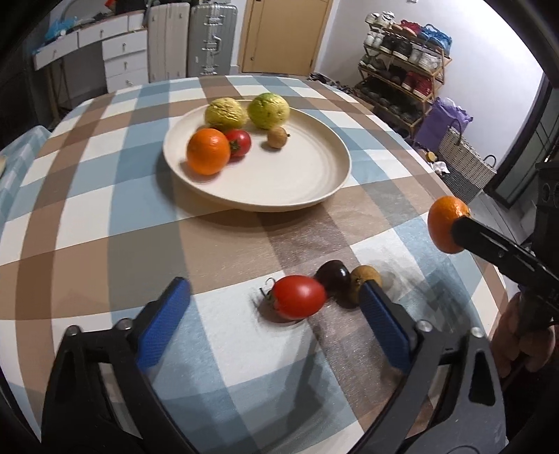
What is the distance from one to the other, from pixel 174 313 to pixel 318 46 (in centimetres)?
273.5

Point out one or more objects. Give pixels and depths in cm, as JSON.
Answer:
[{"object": "small brown fruit", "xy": [278, 137], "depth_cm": 22.6}]

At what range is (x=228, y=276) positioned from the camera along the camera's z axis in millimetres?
144

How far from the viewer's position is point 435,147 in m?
1.006

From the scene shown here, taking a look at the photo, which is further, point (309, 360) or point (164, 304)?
point (309, 360)

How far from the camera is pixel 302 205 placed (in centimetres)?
16.3

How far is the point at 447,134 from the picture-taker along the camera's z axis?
762 millimetres

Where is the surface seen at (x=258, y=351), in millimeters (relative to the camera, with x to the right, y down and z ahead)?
(-10, 83, 116)

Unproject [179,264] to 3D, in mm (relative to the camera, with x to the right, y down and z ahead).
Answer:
(-68, 33, 142)

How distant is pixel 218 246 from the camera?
157 mm

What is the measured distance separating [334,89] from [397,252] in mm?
490

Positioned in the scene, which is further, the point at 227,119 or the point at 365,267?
the point at 227,119

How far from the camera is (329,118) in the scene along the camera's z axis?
0.343m

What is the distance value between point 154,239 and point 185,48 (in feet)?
5.403

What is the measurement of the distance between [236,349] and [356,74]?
7.705 feet

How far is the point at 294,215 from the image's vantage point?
189 mm

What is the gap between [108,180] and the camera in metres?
0.174

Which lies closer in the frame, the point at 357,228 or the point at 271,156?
the point at 357,228
